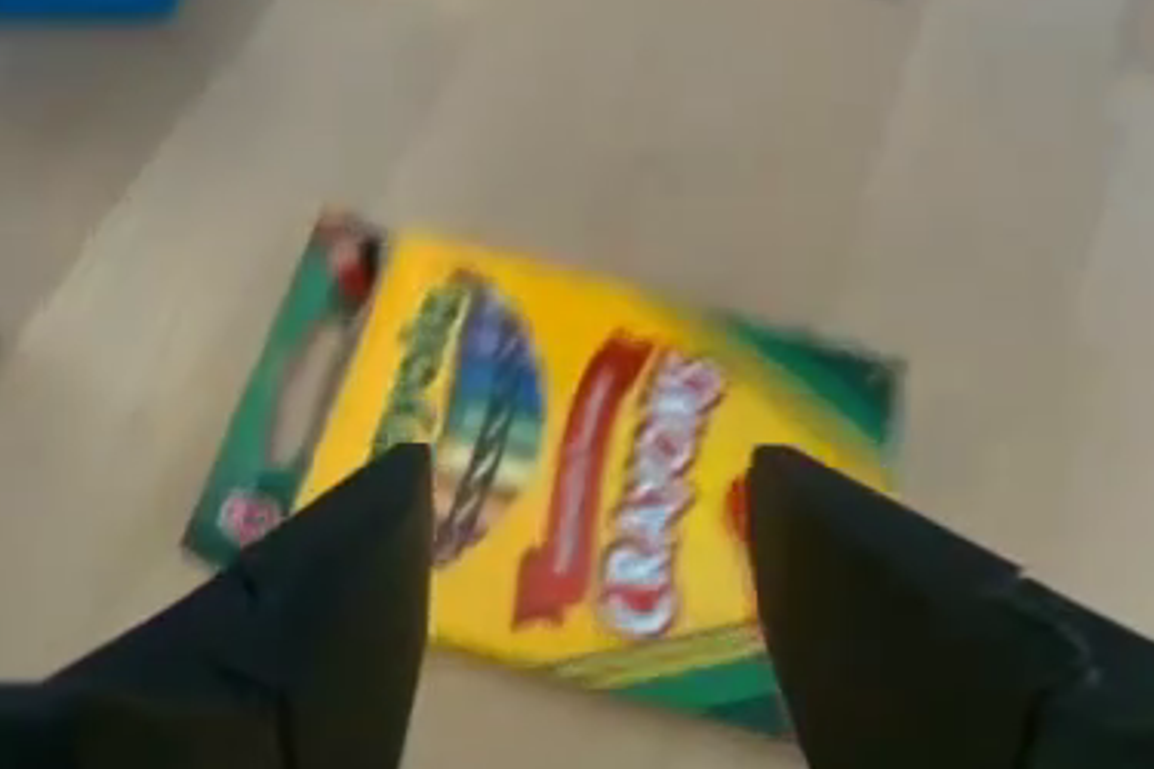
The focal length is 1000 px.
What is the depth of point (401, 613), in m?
0.086
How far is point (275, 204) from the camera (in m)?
0.206
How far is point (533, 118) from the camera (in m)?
0.220
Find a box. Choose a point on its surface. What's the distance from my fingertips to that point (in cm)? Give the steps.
Where the fingertips would meet: pixel (587, 492), depth ≈ 11.0 cm
Box: pixel (592, 398), depth ≈ 18.2 cm
Forward = object depth − fingertip depth = 18.2 − 11.0 = 7.2 cm
Right of the fingertips ≈ 0.8 cm
Down from the fingertips ≈ -0.4 cm
Distance = √(forward² + right² + down²) = √(7.2² + 0.8² + (-0.4)²) = 7.3 cm
